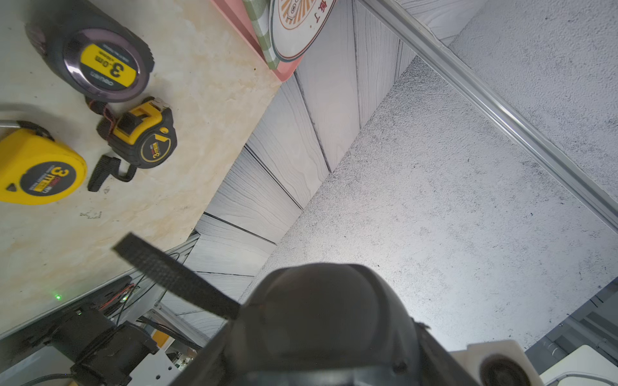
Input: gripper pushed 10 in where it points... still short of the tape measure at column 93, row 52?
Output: no
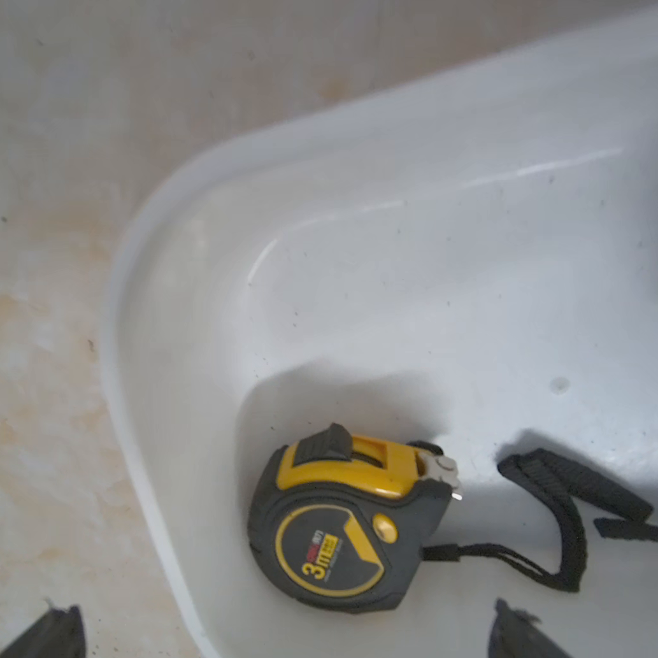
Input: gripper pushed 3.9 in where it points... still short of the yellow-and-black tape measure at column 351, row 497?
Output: no
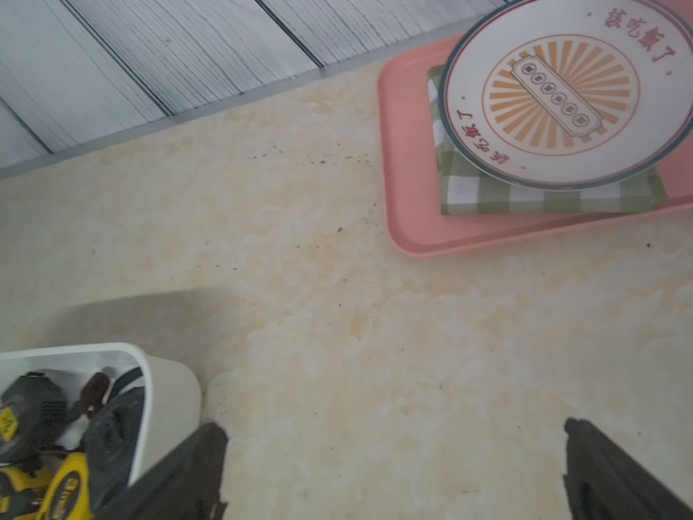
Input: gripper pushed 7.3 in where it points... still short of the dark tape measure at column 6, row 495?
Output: no
